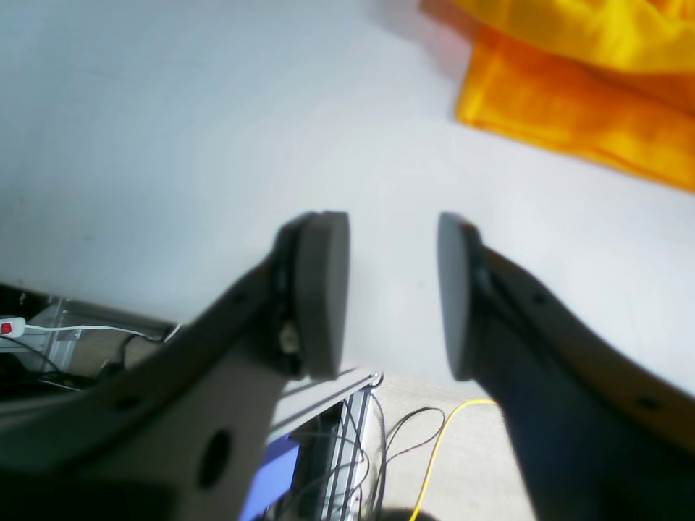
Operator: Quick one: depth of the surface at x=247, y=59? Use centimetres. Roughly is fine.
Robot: 23 cm
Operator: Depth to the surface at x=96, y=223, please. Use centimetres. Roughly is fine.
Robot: 24 cm
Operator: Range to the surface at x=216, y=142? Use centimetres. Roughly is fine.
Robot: 23 cm
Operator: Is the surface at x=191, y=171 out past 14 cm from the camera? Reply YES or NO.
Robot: YES
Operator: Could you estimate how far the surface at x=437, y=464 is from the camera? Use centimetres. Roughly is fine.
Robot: 83 cm
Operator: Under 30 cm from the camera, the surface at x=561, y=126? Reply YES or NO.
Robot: YES
